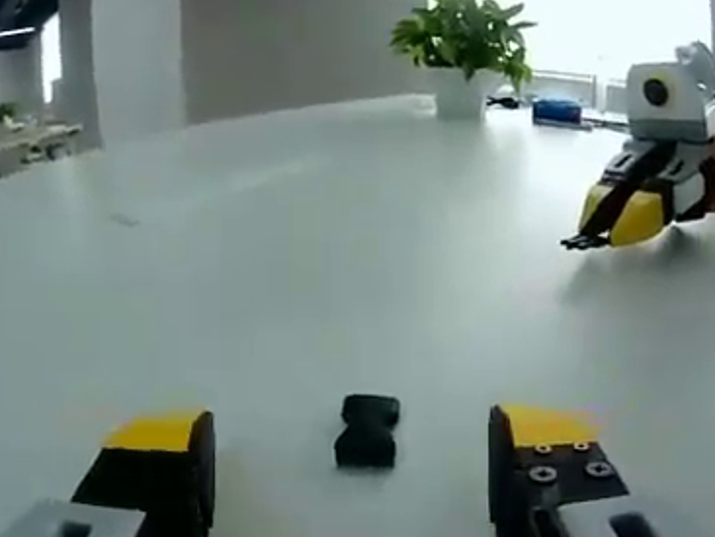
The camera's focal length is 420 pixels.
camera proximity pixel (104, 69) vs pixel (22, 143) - pixel (22, 143)
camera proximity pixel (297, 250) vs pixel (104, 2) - pixel (297, 250)
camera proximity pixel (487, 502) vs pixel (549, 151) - pixel (487, 502)
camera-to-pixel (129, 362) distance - 16.4 cm
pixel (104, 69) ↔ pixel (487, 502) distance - 288.5 cm
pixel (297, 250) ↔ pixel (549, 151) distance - 49.7 cm
